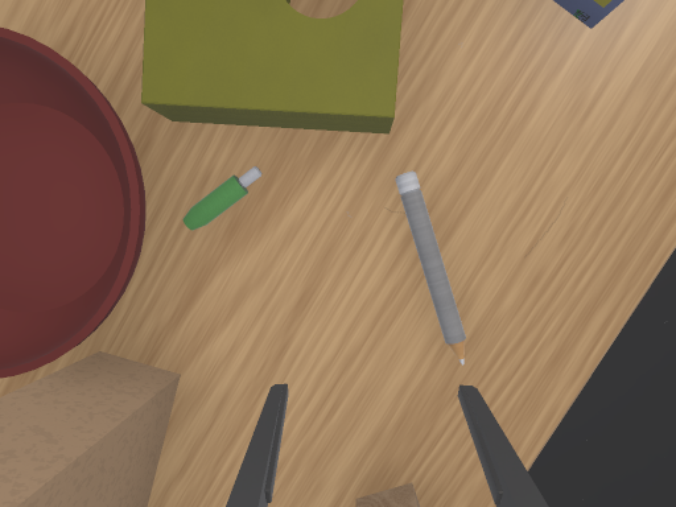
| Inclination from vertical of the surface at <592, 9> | 0 deg |
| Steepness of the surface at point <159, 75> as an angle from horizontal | 0 deg |
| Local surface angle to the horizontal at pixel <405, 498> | 90 deg |
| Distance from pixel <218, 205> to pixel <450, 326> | 0.122m |
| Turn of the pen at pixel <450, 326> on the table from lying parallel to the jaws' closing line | 72 deg |
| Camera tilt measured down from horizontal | 86 deg |
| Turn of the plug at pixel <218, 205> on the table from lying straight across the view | 36 deg |
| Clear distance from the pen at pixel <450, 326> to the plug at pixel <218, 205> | 0.063m |
